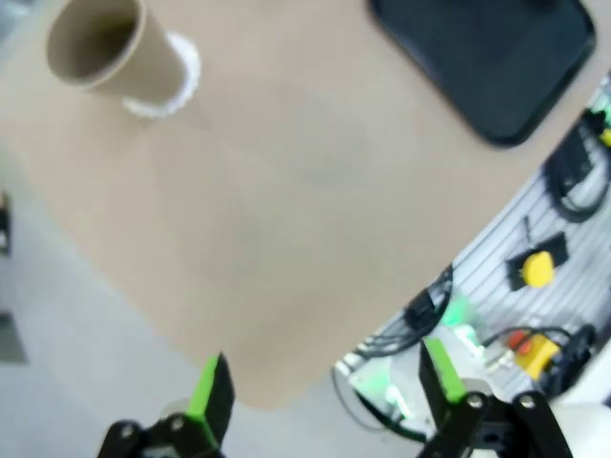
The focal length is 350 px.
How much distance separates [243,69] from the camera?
0.336m

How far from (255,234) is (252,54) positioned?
19.3 cm

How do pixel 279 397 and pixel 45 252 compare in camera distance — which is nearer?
pixel 279 397

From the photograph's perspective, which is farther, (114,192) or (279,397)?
(279,397)

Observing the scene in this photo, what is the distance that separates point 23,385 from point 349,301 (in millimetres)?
2023

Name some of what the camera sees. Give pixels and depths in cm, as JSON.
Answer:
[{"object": "cup", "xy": [101, 42], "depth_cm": 23.6}, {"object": "black tray", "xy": [497, 58], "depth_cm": 34.3}]

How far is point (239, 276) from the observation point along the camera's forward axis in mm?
373

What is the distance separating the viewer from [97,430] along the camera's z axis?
1.396m

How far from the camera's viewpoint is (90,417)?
1379 millimetres

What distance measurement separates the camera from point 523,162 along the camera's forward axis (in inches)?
14.42

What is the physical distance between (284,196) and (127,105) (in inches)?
8.08

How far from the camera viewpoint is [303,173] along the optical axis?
14.09 inches

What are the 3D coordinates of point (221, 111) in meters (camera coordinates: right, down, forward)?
(-0.088, -0.129, 0.342)

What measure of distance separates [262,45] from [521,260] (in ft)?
1.736

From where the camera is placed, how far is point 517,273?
0.529 metres

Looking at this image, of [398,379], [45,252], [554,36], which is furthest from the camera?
[45,252]

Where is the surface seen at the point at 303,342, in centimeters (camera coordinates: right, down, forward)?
(-0.2, 12.4, 39.0)

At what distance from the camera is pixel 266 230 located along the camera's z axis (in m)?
0.366
